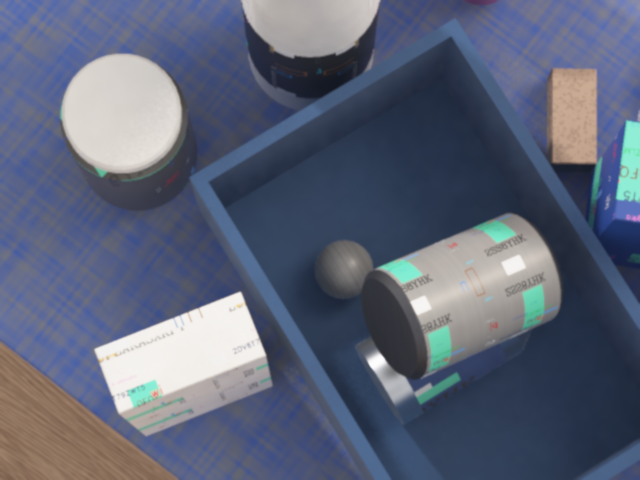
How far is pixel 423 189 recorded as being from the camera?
1445mm

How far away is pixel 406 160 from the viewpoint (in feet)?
4.75

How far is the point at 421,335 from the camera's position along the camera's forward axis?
1273 mm

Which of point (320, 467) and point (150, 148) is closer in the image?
point (150, 148)

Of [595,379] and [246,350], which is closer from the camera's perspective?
[246,350]

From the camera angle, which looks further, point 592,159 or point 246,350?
point 592,159

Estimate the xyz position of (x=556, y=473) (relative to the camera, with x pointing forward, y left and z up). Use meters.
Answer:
(1.414, -0.160, -0.158)

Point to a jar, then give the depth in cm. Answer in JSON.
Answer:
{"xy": [129, 131], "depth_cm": 131.3}

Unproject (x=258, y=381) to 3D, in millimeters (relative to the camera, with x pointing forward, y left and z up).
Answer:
(1358, 40, -92)

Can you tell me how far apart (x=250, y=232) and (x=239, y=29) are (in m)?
0.14

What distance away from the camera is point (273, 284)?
1.43m

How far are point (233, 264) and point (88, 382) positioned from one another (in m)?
0.13

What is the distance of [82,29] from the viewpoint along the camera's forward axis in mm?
1466

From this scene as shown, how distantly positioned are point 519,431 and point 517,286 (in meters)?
0.16

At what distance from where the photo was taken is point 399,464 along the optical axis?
1.42 metres

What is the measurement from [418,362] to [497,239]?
9.4 cm

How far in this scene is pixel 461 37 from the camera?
4.402ft

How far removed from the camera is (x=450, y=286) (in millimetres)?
1283
